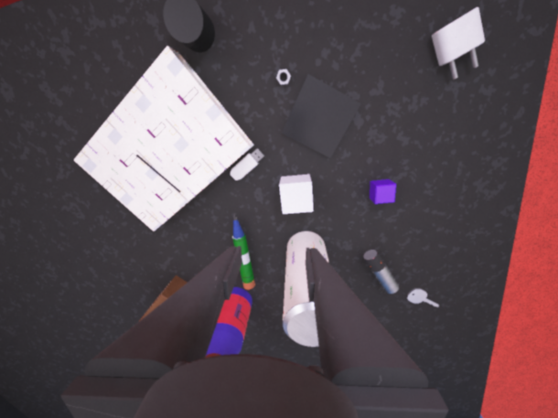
From the look of it, the cube at pixel (382, 191) is 24.8 cm from the camera.
From the look of it, the book at pixel (165, 141) is 24.4 cm from the camera.
The scene depth at the plug at pixel (246, 165) is 26.4 cm.
From the lens, the nut at pixel (278, 77) is about 22.7 cm away.
For the marker at pixel (246, 264) versus the can at pixel (297, 292), the deeper object is the marker.
The depth of the surface at (466, 191) is 26.4 cm.
